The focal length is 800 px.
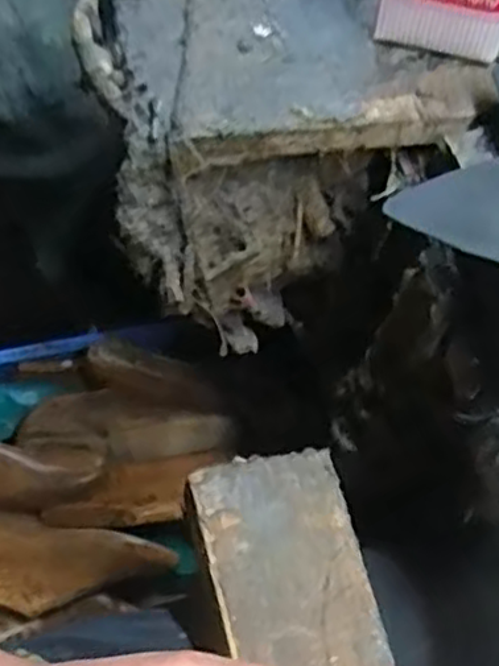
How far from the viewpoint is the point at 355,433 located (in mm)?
545

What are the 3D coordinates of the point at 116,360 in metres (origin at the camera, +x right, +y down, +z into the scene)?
(-0.141, 0.033, 0.860)

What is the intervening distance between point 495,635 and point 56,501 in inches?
17.46

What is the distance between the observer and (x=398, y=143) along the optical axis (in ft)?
1.57

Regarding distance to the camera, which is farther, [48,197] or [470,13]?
[48,197]

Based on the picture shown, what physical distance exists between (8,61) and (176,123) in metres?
0.48

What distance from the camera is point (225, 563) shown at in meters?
0.43

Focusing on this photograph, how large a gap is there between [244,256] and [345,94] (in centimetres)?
10.9

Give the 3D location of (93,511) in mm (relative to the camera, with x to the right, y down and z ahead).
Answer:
(-147, 168, 735)

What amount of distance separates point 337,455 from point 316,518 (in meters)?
0.11

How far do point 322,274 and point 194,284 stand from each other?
0.389ft

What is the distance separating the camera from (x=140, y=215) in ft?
1.53

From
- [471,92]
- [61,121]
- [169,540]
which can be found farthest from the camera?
[61,121]

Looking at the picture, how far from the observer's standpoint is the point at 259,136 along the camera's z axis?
46.2 cm

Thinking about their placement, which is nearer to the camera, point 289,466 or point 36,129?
point 289,466

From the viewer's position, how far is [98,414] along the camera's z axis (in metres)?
0.78

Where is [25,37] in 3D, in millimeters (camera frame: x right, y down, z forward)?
(-224, -290, 869)

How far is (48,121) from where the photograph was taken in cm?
89.8

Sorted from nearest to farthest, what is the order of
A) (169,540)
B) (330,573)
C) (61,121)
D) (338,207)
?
(330,573), (338,207), (169,540), (61,121)

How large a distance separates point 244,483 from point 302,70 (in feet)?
0.79

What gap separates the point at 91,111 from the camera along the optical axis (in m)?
0.88

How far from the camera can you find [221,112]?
467 mm

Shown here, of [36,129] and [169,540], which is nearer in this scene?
[169,540]
